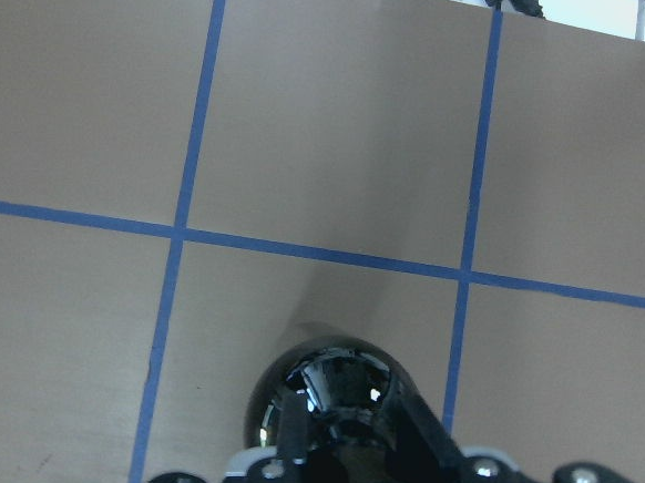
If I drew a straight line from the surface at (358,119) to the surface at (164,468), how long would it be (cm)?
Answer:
32.3
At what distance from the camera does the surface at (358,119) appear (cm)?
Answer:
43.6
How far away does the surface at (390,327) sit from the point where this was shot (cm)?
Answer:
42.9
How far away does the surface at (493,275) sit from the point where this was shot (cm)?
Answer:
44.3
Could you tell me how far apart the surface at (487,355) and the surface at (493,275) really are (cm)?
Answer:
6.8
